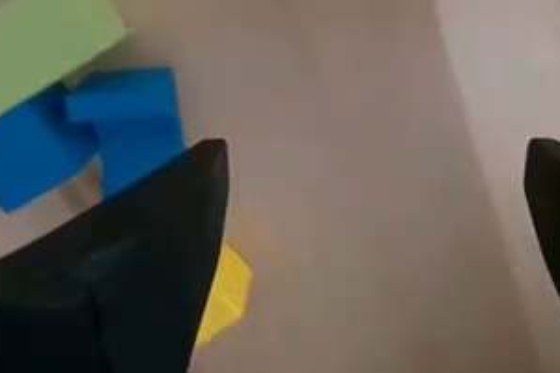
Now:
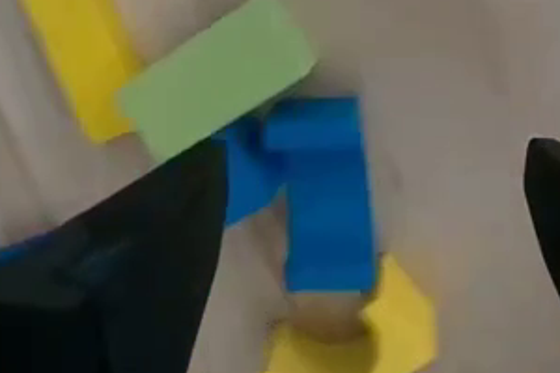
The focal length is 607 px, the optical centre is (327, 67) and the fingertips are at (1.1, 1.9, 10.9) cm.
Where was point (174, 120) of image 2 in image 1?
out of view
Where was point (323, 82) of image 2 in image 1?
[132, 53]
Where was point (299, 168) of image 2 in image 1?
[111, 139]
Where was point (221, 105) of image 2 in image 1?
[27, 75]
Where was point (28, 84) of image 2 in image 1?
out of view
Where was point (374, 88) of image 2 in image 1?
[185, 59]
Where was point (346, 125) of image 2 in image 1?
[160, 96]
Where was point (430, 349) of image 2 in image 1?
[240, 307]
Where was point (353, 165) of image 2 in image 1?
[170, 136]
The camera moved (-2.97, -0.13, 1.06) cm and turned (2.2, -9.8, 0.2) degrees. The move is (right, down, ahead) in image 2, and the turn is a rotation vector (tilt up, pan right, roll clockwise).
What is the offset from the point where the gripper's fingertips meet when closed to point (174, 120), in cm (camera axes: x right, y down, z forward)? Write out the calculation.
In image 1: out of view, so can't triangulate
Estimated depth ≈ 19.6 cm
Right of the camera = (x - centre x) × depth / focal length = (174 - 327) × 19.6 / 607 = -4.9 cm
Down from the camera = (y - centre y) × depth / focal length = (120 - 67) × 19.6 / 607 = 1.7 cm
Offset = (right, down, depth) - fingertips = (-4.9, 1.7, 19.6) - (1.1, 1.9, 10.9) = (-6.0, -0.2, 8.7) cm
Between the fingers? no
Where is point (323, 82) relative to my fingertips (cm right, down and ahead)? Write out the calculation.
In image 1: (132, 53)
Lens distortion: small
Corrected for the turn = (132, 53) rotated by (-2.2, 9.8, -0.2) degrees = (242, 77)
Disparity in x = 242 - 323 = -81 px
Pixels from centre = 242 - 327 = -85 px
Depth = (focal length × move right - pixels from centre × move ahead) / disparity = (607 × (-2.97) - (-85) × 1.06) / (-81) = (-1802.79 - (-90.1)) / (-81) = -1712.69 / (-81) = 21.1 cm
Right of the camera = (x - centre x) × depth / focal length = (323 - 327) × 21.1 / 607 = -0.1 cm
Down from the camera = (y - centre y) × depth / focal length = (82 - 67) × 21.1 / 607 = 0.5 cm
Offset = (right, down, depth) - fingertips = (-0.1, 0.5, 21.1) - (1.1, 1.9, 10.9) = (-1.2, -1.4, 10.2) cm
Between the fingers? no
